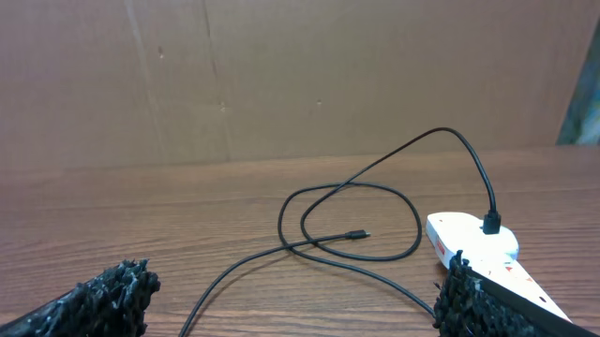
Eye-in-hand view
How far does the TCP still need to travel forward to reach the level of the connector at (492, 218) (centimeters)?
17.0 centimeters.
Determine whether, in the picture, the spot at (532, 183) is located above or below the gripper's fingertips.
Above.
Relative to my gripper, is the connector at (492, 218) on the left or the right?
Right.
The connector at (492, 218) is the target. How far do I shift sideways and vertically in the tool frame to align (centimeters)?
Right 18.4 centimeters, down 9.2 centimeters.
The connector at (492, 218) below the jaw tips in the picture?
No.
